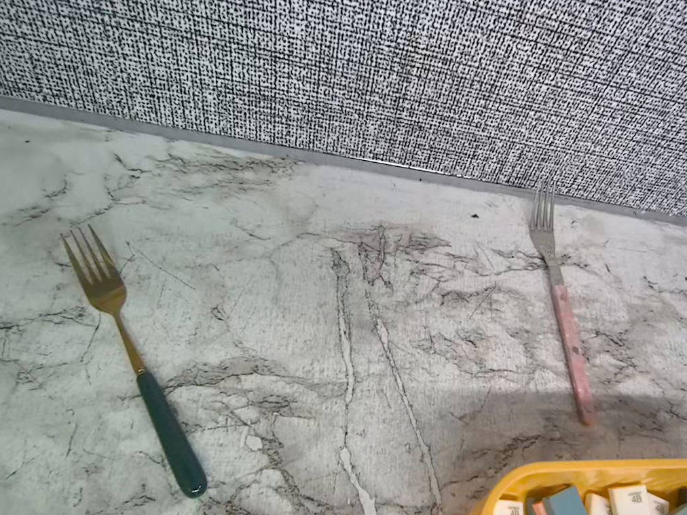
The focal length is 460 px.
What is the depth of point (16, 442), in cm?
26.9
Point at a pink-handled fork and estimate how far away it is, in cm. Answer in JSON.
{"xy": [543, 209], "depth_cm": 44.3}
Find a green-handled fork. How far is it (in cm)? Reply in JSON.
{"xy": [95, 268], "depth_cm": 31.8}
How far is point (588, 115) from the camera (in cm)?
41.6
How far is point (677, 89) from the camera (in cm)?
39.6
